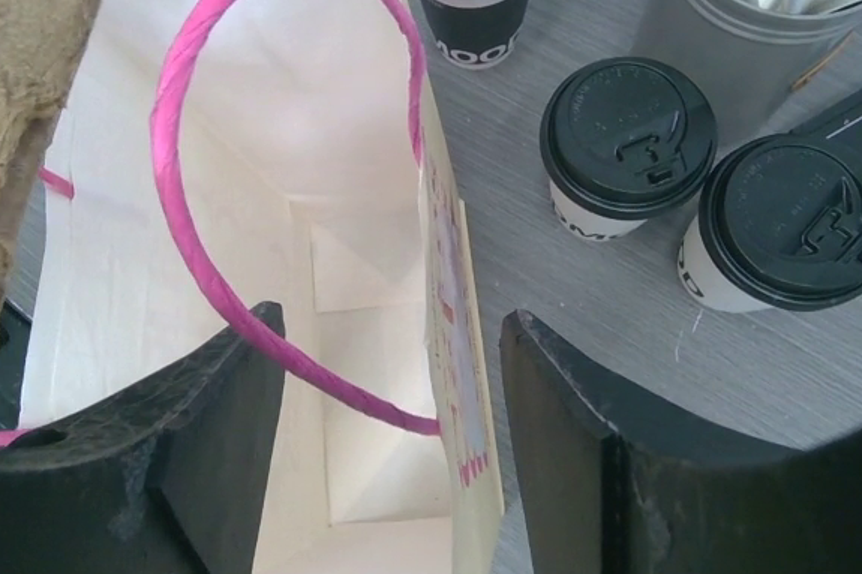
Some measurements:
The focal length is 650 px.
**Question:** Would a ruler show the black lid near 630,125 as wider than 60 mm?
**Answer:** Yes.

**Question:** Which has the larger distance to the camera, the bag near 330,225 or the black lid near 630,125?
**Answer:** The bag.

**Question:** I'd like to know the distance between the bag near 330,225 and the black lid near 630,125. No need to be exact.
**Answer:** About 219 mm.

